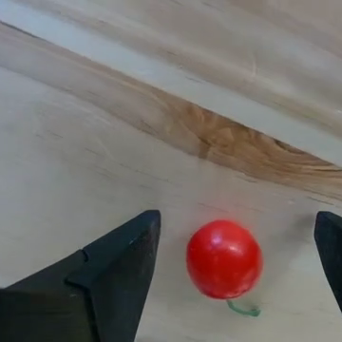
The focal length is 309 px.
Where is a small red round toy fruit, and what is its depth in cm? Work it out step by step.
Location: (223, 258)
Opposite edges: (221, 299), (228, 220)
Size in pixels = √((228 - 221)² + (299 - 220)²) = 79 px
Physical size ≈ 2.7 cm
Distance from the camera = focal length · physical size / size in pixels = 309 · 2.7 / 79 = 10.6 cm
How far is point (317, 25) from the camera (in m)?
0.08
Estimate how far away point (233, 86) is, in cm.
8.9
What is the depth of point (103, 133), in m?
0.09
